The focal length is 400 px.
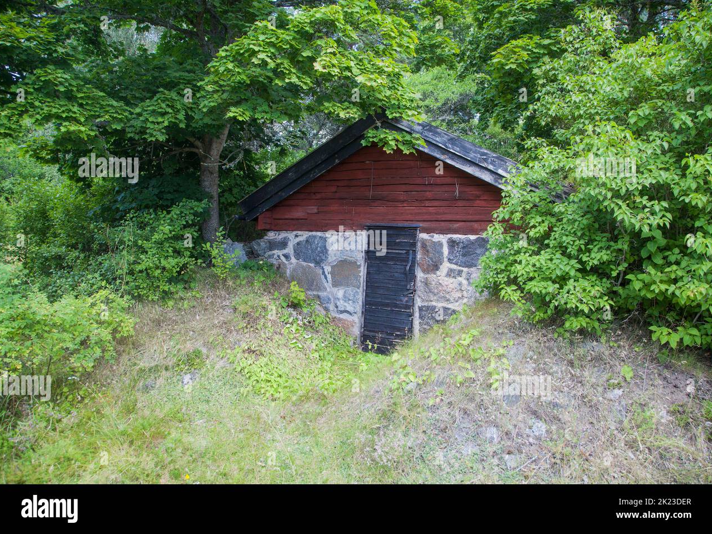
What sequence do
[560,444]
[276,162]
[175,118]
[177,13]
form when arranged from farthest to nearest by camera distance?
[276,162] → [177,13] → [175,118] → [560,444]

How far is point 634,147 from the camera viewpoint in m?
3.78

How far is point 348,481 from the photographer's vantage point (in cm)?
373

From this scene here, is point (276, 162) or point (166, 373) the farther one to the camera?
point (276, 162)

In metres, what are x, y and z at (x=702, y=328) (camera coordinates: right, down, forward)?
(3.41, 0.60, 3.91)

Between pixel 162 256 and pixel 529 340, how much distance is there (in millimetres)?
5598

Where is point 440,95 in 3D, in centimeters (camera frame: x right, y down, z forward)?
(288, -585, 1360)

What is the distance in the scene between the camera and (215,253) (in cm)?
681

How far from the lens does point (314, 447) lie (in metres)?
4.13

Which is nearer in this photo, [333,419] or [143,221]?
[333,419]

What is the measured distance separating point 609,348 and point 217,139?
23.7 feet

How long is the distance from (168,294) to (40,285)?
207cm

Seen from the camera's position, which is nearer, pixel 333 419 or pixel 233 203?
pixel 333 419

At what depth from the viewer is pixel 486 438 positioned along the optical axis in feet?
12.9

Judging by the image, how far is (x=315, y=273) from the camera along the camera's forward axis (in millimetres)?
7465

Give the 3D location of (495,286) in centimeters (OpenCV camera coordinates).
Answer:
(201, 29, 576)

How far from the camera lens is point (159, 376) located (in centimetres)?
518

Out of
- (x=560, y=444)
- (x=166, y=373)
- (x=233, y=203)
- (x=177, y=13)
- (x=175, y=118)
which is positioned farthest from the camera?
(x=233, y=203)

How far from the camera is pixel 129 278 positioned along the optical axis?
20.3 ft

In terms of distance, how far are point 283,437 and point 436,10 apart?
27.3 feet

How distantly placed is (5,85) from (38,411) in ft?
15.1

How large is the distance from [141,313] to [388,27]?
18.4 ft

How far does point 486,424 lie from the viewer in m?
4.03
